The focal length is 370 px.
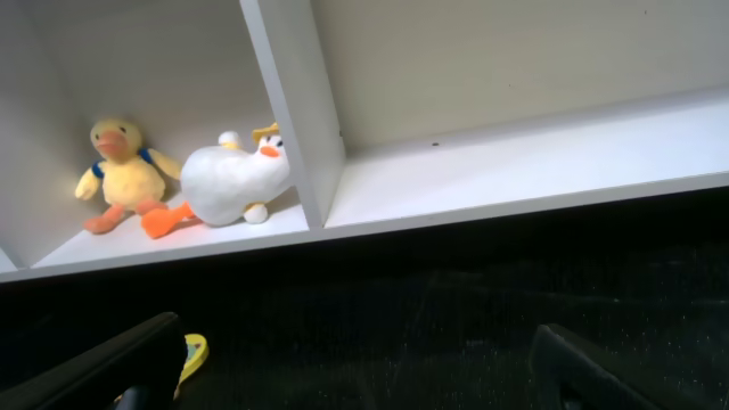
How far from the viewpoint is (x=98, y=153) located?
460mm

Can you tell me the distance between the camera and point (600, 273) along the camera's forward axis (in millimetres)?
324

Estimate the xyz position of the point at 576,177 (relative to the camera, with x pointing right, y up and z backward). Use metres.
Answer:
(0.178, 0.026, -0.308)

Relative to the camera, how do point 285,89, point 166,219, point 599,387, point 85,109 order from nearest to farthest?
1. point 599,387
2. point 285,89
3. point 166,219
4. point 85,109

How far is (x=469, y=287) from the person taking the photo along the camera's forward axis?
344 mm

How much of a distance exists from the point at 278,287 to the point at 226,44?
273 millimetres

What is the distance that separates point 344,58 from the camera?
433mm

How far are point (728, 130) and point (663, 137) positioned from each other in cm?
4.9

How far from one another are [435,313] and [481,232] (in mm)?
125

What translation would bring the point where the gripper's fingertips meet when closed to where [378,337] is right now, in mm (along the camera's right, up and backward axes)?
(14, -79, -217)

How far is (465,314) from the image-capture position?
317 mm

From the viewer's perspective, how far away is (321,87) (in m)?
0.396

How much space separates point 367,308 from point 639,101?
39.2 cm

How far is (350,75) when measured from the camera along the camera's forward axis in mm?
442

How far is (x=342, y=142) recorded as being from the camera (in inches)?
17.94

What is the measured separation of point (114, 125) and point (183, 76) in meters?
0.096

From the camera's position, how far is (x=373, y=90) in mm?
450

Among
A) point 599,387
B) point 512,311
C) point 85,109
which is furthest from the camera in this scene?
point 85,109

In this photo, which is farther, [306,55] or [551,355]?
[306,55]

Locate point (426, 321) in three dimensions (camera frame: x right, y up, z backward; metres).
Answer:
(0.055, -0.097, -0.320)

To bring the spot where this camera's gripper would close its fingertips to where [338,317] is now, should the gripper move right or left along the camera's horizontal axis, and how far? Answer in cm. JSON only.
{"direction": "left", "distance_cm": 2.2}

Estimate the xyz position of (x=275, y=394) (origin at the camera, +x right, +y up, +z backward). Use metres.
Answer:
(-0.068, -0.145, -0.288)

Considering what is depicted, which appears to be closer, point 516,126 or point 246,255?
point 516,126

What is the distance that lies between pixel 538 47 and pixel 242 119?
13.90 inches

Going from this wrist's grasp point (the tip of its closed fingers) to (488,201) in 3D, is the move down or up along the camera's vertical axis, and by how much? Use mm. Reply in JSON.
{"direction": "up", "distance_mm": 37}

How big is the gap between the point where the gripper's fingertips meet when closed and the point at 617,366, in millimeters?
57

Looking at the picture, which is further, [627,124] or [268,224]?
[627,124]
